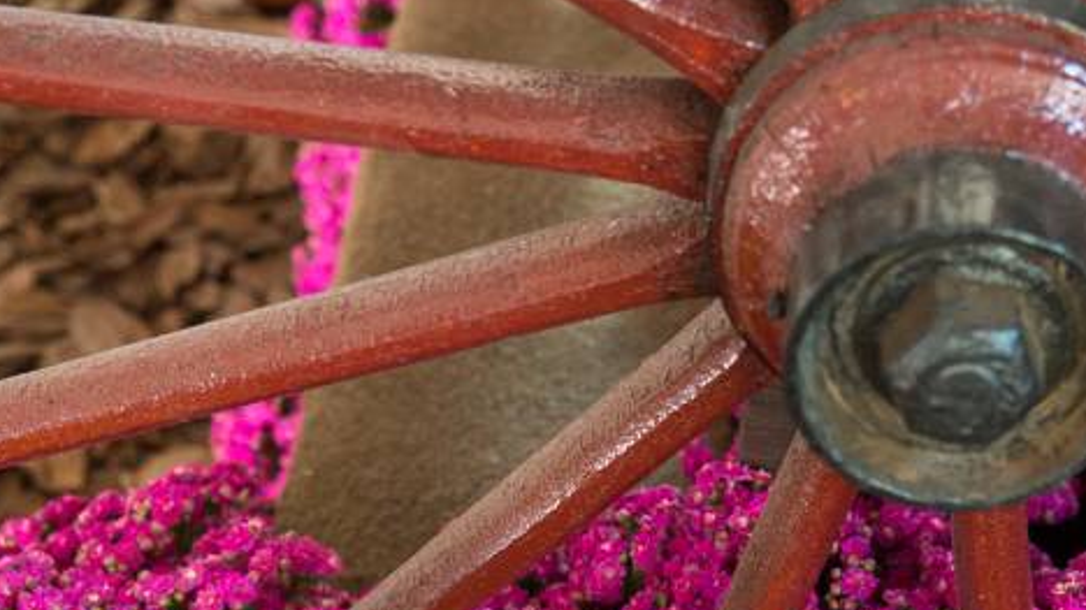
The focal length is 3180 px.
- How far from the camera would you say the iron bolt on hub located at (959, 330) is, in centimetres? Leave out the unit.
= 115.2
